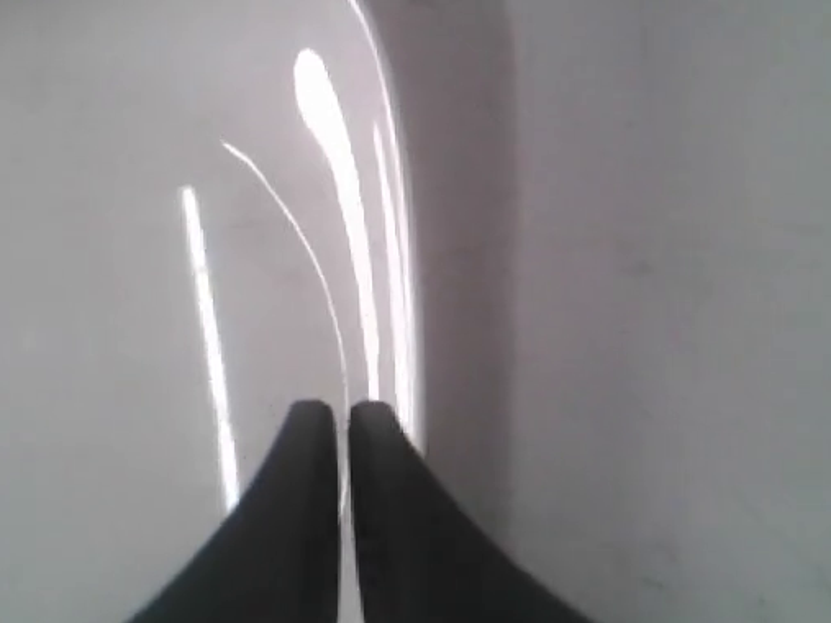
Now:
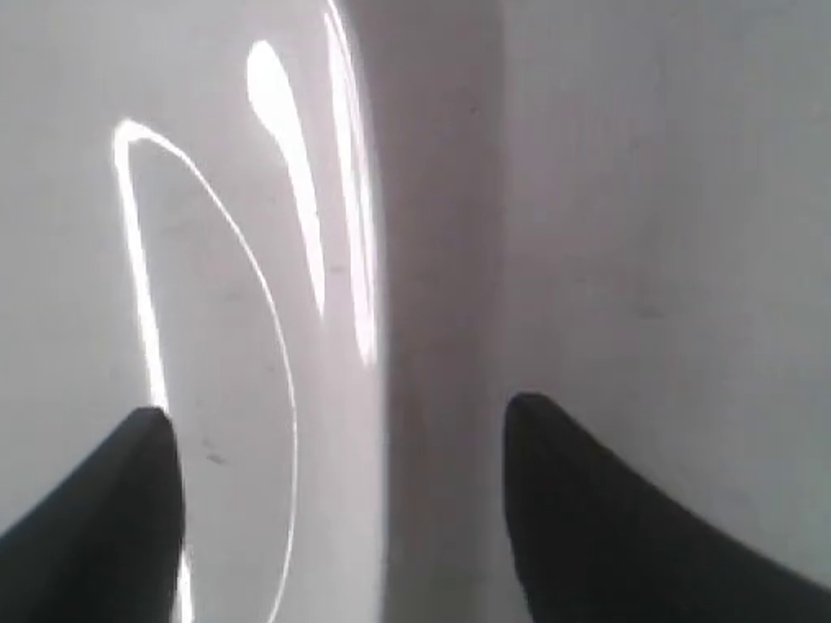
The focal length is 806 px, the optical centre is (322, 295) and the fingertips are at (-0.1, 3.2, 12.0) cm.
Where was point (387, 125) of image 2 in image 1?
[418, 125]
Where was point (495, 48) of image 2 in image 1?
[505, 51]
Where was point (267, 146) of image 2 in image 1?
[313, 146]
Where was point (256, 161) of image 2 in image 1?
[306, 160]
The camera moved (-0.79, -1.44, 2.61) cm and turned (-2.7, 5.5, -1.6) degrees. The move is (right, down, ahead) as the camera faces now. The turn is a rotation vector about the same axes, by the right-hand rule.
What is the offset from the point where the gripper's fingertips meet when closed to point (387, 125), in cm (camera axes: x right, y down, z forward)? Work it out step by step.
Same point in image 1: (418, 125)
Lens distortion: small
Corrected for the turn = (418, 125) rotated by (2.7, -5.5, 1.6) degrees = (346, 88)
Disparity in x = 346 - 387 = -41 px
Pixels from centre = 346 - 322 = 24 px
Depth = (focal length · move right - pixels from centre · move ahead) / disparity = (806 · (-0.79) - 24 · 2.61) / (-41) = (-636.74 - 62.64) / (-41) = -699.38 / (-41) = 17.1 cm
Right of the camera = (x - centre x) · depth / focal length = (387 - 322) · 17.1 / 806 = 1.4 cm
Down from the camera = (y - centre y) · depth / focal length = (125 - 295) · 17.1 / 806 = -3.6 cm
From the fingertips = (right, down, depth) - fingertips = (1.4, -3.6, 17.1) - (-0.1, 3.2, 12.0) = (1.5, -6.8, 5.1) cm
Would the fingertips close on that exact spot? no
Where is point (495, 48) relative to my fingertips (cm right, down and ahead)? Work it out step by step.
Same point in image 1: (505, 51)
Lens distortion: small
Corrected for the turn = (505, 51) rotated by (2.7, -5.5, 1.6) degrees = (434, 18)
Disparity in x = 434 - 495 = -61 px
Pixels from centre = 434 - 322 = 112 px
Depth = (focal length · move right - pixels from centre · move ahead) / disparity = (806 · (-0.79) - 112 · 2.61) / (-61) = (-636.74 - 292.32) / (-61) = -929.06 / (-61) = 15.2 cm
Right of the camera = (x - centre x) · depth / focal length = (495 - 322) · 15.2 / 806 = 3.3 cm
Down from the camera = (y - centre y) · depth / focal length = (48 - 295) · 15.2 / 806 = -4.7 cm
From the fingertips = (right, down, depth) - fingertips = (3.3, -4.7, 15.2) - (-0.1, 3.2, 12.0) = (3.4, -7.9, 3.2) cm
Would the fingertips close on that exact spot? no
